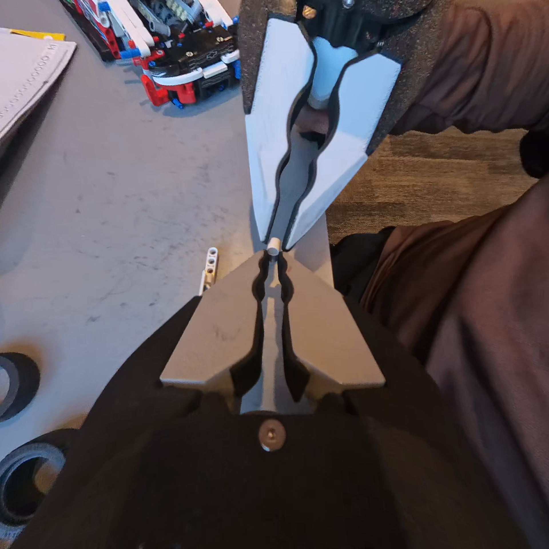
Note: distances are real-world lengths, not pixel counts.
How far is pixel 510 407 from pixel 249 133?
224mm

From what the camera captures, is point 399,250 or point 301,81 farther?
point 399,250

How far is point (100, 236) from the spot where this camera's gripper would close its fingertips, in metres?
0.146

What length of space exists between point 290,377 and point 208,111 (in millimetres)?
264

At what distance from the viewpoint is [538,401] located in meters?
0.138

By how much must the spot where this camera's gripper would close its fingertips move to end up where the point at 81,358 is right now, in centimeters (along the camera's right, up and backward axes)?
(-13.5, -7.4, -0.9)

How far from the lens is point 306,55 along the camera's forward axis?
10.8cm

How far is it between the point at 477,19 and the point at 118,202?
0.337m

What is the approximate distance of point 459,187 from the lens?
1107mm

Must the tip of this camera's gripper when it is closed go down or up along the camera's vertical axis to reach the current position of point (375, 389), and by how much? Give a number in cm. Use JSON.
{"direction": "down", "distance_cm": 4.6}

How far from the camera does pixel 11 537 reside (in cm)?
11.7

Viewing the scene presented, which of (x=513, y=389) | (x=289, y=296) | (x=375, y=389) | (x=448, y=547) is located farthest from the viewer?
(x=513, y=389)

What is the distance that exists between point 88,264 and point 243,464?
19.8 centimetres

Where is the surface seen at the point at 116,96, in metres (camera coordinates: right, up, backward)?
(-0.155, 0.176, -0.227)

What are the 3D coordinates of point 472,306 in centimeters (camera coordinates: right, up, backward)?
(14.7, -2.4, -17.1)

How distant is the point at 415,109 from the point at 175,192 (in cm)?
25.2

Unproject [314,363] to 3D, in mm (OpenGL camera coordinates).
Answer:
(12, -27, -69)

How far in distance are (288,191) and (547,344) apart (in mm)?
210

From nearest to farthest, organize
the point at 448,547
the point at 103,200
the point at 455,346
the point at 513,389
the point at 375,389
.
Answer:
the point at 448,547
the point at 375,389
the point at 513,389
the point at 455,346
the point at 103,200

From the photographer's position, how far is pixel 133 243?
18.8 centimetres

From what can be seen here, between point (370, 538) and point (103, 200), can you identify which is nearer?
point (370, 538)

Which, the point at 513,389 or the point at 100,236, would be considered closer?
the point at 513,389

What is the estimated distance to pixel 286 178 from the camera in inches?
8.64

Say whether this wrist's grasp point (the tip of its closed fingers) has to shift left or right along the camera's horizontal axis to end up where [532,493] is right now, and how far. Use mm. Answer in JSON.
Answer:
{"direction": "right", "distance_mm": 156}

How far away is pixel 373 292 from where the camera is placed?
0.281m

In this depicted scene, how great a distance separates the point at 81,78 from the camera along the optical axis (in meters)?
0.229

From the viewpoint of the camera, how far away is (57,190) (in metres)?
0.194
